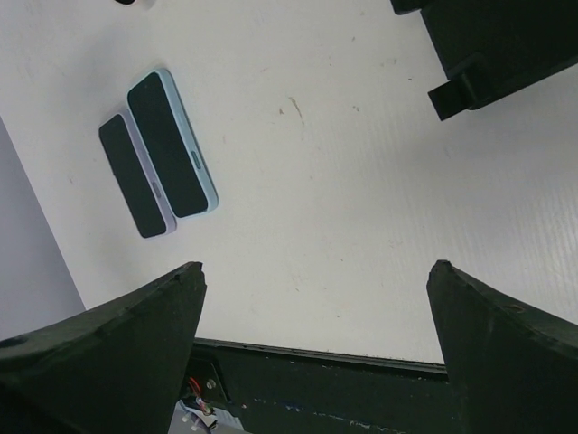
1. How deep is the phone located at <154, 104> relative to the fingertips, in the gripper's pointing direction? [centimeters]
~26.4 cm
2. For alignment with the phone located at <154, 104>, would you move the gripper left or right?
left
